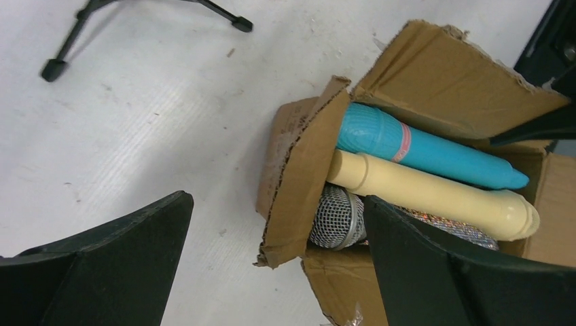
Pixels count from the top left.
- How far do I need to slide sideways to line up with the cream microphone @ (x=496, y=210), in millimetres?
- About 194 mm right.
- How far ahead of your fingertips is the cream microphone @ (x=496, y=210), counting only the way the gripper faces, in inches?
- Roughly 2.2 in.
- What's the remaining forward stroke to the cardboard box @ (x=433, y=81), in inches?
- 3.2 in forward.
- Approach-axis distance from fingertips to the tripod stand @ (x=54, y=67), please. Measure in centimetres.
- About 13.9 cm, forward only.
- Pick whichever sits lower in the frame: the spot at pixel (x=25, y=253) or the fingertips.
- In the frame, the spot at pixel (x=25, y=253) appears lower than the fingertips.
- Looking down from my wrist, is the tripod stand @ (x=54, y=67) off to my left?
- Yes
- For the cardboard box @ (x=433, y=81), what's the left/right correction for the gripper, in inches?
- Maybe 3.9 in right.
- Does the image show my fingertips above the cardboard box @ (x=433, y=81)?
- No.
